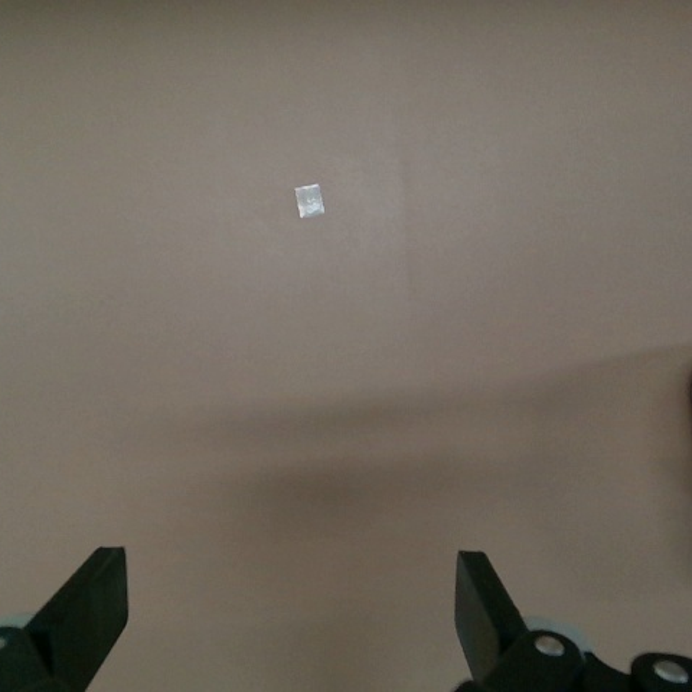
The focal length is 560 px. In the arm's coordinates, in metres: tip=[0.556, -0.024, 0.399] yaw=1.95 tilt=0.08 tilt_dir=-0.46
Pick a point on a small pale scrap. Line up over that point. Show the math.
Small pale scrap: at (312, 199)
Spot straight below the gripper: (342, 358)
Error right in the image ~ -0.027 m
Error up in the image ~ 0.155 m
Image right, in the arm's axes = (cos(yaw), sin(yaw)) = (cos(1.95), sin(1.95)) = (-0.370, 0.929)
Image up, in the arm's axes = (-sin(yaw), cos(yaw)) = (-0.929, -0.370)
Move = error right * image right + error up * image up = -0.027 * (-0.370, 0.929) + 0.155 * (-0.929, -0.370) = (-0.134, -0.082) m
Goal = tip + move = (0.556, -0.024) + (-0.134, -0.082) = (0.422, -0.106) m
Distance to move = sqrt((-0.134)**2 + (-0.082)**2) = 0.157 m
Lined up before moving (within 0.02 m)? 0.157 >= 0.02, so no
